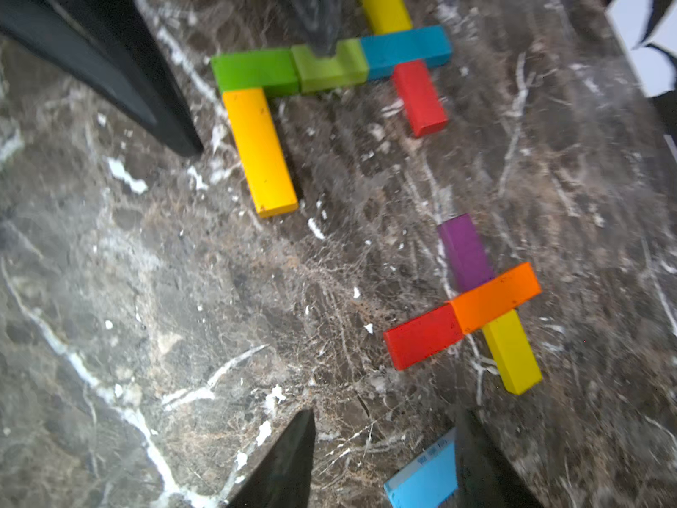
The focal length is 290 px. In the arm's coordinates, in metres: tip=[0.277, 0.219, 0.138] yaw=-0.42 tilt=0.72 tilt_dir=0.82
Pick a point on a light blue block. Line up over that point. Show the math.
Light blue block: at (423, 479)
Spot straight below the gripper: (333, 368)
Offset right in the image ≈ 0.066 m
Offset up in the image ≈ -0.072 m
Image right, in the arm's axes = (cos(yaw), sin(yaw)) = (cos(-0.42), sin(-0.42)) = (0.913, -0.408)
Image up, in the arm's axes = (-sin(yaw), cos(yaw)) = (0.408, 0.913)
Move = offset right × image right + offset up × image up = 0.066 × (0.913, -0.408) + (-0.072) × (0.408, 0.913) = (0.031, -0.093) m
Goal = tip + move = (0.277, 0.219) + (0.031, -0.093) = (0.308, 0.126) m
Length of the move = √(0.031² + (-0.093)²) = 0.098 m
Lined up to begin with (within 0.02 m)? 0.098 ≥ 0.02, so no
